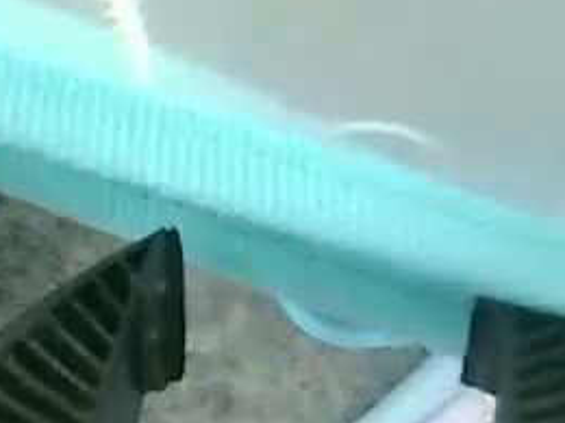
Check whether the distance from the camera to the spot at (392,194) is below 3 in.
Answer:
no
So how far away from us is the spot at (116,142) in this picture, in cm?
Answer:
around 10.7 cm
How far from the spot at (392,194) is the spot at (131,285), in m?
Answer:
around 0.031 m
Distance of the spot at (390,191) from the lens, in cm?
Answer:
around 10.4 cm
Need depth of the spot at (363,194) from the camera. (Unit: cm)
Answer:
around 10.3 cm
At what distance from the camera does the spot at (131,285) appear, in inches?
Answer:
around 4.4 in
